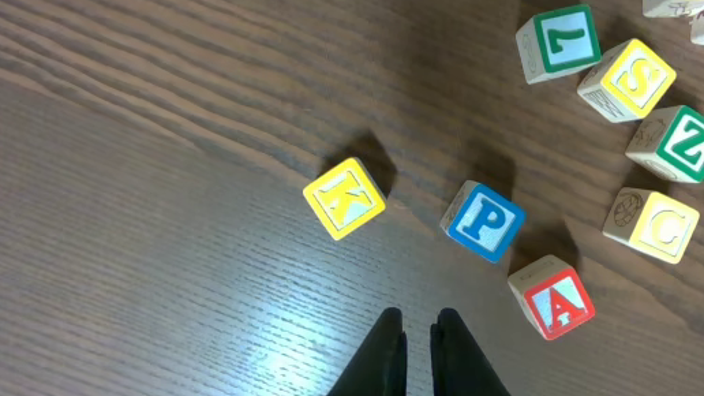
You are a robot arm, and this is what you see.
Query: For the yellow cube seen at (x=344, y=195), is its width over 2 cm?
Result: yes
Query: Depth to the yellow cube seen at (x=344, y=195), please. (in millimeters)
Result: That's 214 mm.
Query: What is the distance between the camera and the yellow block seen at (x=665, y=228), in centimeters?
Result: 22.6 cm, roughly.
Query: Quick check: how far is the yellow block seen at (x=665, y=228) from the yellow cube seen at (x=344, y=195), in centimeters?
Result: I get 16.3 cm.
